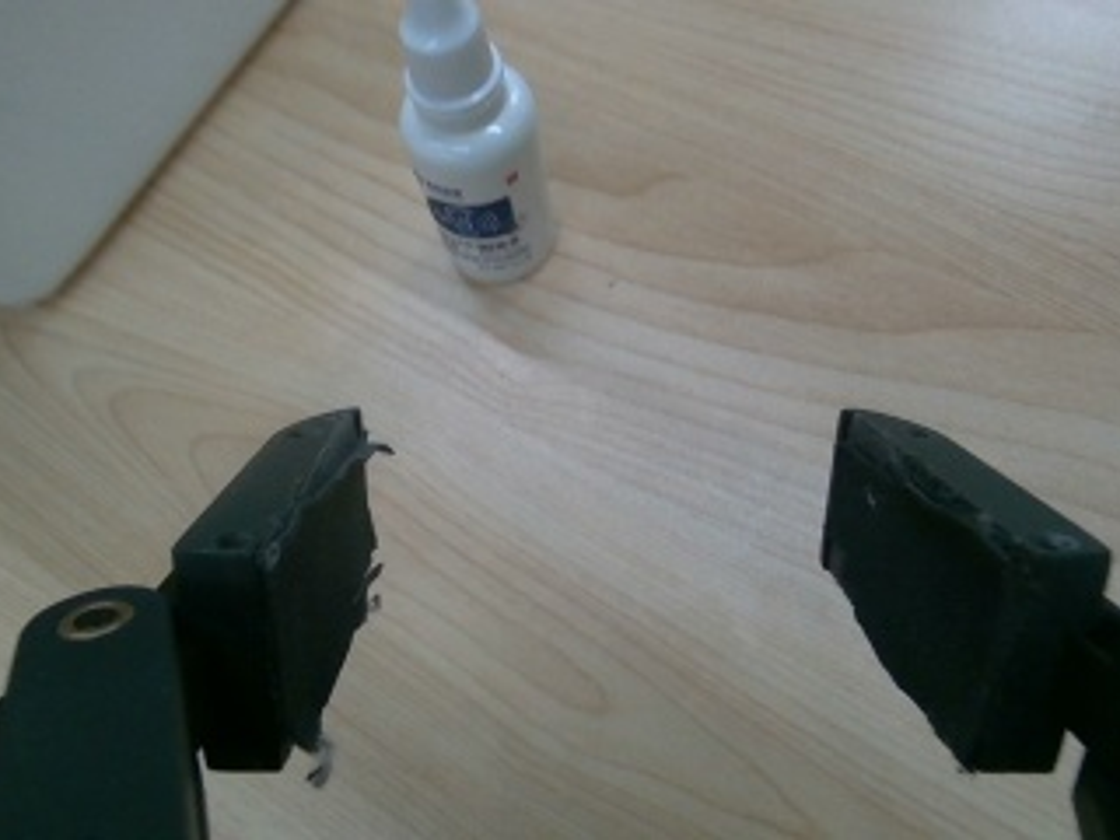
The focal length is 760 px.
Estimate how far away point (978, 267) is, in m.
0.190
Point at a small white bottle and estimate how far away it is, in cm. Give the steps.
Location: (470, 117)
Endpoints: (411, 149), (535, 129)
Apparent size = sqrt((535 - 411)**2 + (149 - 129)**2) = 126 px
Actual size ~ 2.7 cm
Distance = focal length * actual size / apparent size = 760 * 2.7 / 126 = 16.3 cm
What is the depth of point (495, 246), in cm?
18.8
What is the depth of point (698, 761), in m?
0.161
